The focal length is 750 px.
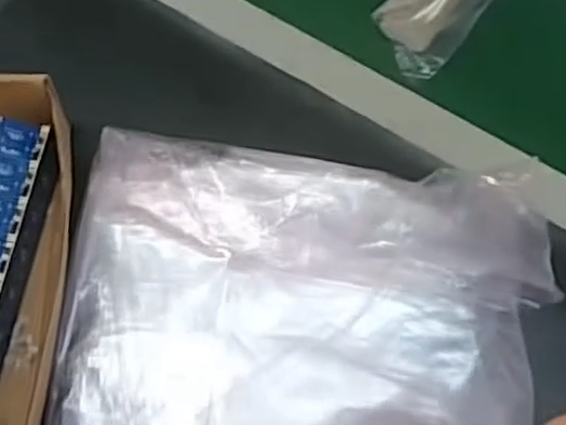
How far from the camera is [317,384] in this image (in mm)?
406

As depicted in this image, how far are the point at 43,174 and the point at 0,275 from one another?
0.06 meters

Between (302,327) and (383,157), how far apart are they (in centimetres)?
11.4

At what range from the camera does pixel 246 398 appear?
397 millimetres

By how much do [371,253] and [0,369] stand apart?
20.7 centimetres

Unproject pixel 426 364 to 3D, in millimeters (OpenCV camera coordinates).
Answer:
(75, 80, 412)

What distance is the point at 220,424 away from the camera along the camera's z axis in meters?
0.39

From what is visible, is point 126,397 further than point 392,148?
No

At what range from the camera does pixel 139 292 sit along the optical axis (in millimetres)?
409

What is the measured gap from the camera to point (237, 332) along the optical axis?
1.311ft

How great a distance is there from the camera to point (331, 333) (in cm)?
40.8

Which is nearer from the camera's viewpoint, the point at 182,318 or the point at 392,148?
the point at 182,318

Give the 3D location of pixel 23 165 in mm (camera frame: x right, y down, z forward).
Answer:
(-146, -26, 408)

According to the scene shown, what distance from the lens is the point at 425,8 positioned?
0.46 meters

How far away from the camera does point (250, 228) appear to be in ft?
1.35

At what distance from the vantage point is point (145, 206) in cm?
41.5

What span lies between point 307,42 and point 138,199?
6.32 inches

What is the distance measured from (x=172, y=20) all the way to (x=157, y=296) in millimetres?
186

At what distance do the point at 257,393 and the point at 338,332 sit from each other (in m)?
0.05

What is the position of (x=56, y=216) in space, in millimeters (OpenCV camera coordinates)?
(-129, 2, 418)
